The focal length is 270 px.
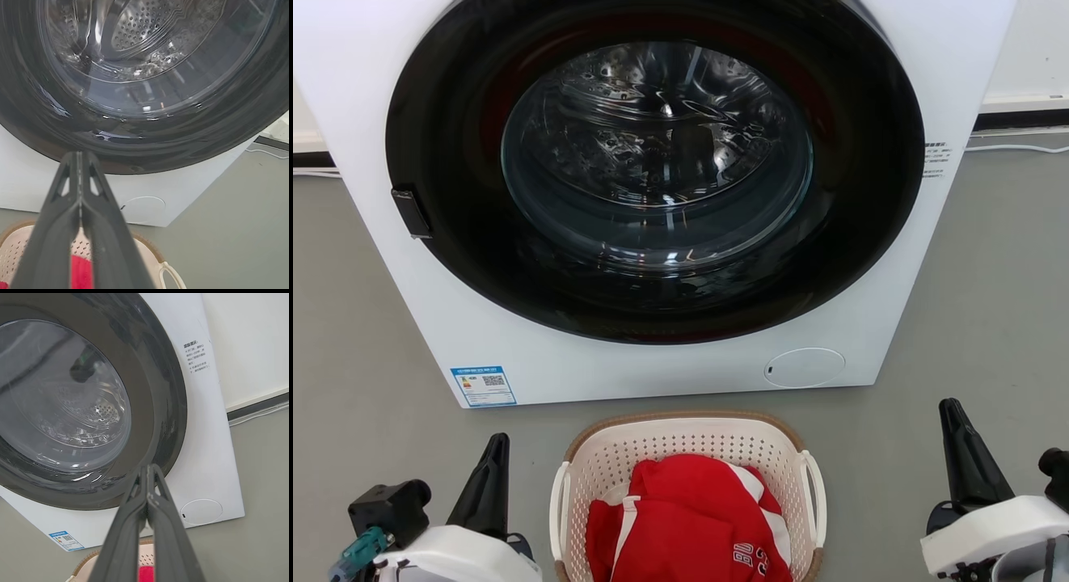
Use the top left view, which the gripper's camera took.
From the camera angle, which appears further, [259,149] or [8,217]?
[259,149]

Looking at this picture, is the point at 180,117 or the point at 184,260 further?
the point at 184,260

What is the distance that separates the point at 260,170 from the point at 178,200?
811 millimetres

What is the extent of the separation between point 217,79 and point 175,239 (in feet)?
1.524

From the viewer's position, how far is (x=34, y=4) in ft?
0.982

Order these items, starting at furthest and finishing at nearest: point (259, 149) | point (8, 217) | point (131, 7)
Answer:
point (259, 149)
point (8, 217)
point (131, 7)

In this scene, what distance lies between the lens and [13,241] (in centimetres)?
41.6

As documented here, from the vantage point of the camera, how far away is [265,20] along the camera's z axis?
406 mm

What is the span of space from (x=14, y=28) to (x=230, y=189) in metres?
0.962

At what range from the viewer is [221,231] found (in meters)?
0.878

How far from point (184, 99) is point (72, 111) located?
185 mm

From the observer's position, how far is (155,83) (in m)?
0.441

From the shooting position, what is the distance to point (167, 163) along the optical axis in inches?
18.98

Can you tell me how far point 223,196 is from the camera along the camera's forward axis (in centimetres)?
103.0

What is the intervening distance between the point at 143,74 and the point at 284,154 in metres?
1.436

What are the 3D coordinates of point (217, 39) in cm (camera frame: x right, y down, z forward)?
(10.7, -15.8, 43.2)

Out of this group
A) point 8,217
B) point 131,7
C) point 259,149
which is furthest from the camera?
point 259,149

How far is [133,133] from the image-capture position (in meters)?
0.449

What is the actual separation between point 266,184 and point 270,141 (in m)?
0.450

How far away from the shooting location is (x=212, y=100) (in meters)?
0.469

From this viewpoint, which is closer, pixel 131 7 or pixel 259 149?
pixel 131 7

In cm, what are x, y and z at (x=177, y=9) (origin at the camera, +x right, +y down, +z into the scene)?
(4.4, -18.8, 38.9)

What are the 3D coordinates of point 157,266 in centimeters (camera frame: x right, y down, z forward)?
(2.1, 21.4, 49.0)
